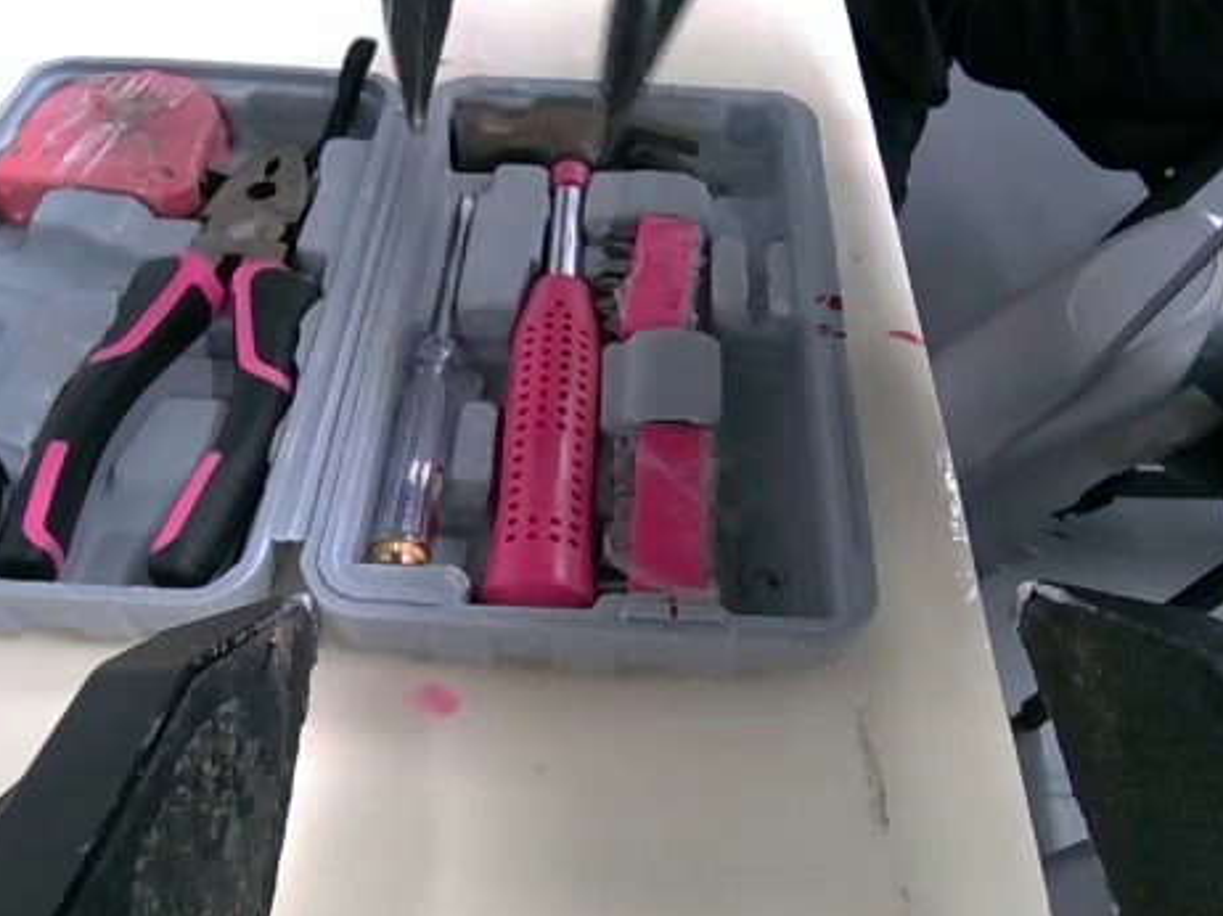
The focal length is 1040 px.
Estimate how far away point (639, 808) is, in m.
0.201
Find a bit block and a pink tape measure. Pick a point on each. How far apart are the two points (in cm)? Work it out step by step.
Bit block: pixel (652, 390), depth ~ 24.5 cm
Pink tape measure: pixel (107, 144), depth ~ 29.4 cm
Offset across the image ~ 17.0 cm
Depth offset = 29.4 - 24.5 = 4.9 cm
Distance = sqrt(offset across the image**2 + depth offset**2) = sqrt(17.0**2 + 4.9**2) = 17.7 cm
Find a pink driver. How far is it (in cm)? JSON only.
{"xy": [543, 419], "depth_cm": 23.6}
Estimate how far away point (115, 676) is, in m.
0.073
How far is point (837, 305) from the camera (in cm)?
26.2
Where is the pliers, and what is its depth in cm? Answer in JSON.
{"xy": [258, 395], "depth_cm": 23.8}
